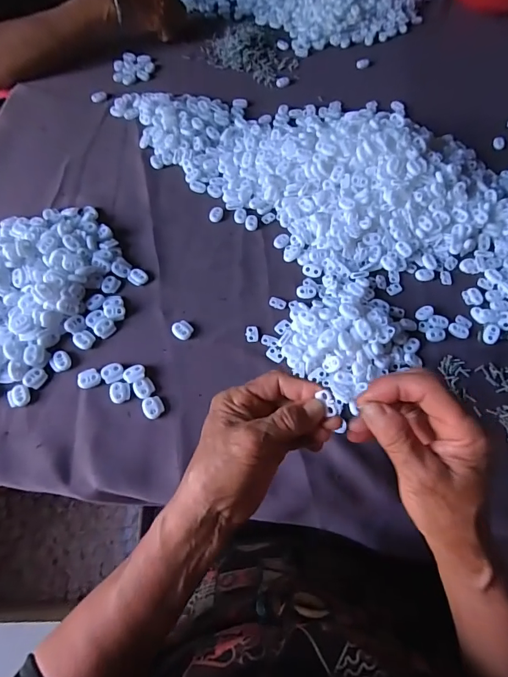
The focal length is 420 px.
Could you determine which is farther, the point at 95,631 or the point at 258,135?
the point at 258,135

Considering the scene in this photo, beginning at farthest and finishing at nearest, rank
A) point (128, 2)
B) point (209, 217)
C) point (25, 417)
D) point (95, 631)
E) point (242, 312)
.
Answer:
1. point (128, 2)
2. point (209, 217)
3. point (242, 312)
4. point (25, 417)
5. point (95, 631)

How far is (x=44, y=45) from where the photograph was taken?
2.057 ft

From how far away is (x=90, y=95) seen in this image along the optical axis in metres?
0.637

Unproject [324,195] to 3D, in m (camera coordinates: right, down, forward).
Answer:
(0.089, -0.181, 0.532)

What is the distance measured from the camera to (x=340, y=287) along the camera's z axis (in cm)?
49.1

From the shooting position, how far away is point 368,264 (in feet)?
1.671

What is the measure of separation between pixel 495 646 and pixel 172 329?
14.71 inches

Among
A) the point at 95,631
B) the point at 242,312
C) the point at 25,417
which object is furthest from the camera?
the point at 242,312

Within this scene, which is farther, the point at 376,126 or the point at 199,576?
the point at 376,126

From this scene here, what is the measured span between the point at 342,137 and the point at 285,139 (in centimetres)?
7.7

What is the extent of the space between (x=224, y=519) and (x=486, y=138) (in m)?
0.685

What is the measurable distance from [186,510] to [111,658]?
0.104m

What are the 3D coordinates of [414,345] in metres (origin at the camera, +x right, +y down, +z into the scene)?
(0.176, 0.008, 0.462)

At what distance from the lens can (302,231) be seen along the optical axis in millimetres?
524

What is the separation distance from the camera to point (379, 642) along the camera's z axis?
1.013 ft

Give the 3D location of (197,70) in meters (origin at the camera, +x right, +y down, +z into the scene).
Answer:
(-0.092, -0.437, 0.687)

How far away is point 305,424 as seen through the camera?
27.7 centimetres

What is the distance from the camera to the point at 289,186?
540 mm

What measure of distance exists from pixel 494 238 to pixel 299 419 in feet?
1.372

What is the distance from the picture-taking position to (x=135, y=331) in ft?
1.510

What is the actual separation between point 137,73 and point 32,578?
0.923 m

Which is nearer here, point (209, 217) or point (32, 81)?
point (209, 217)
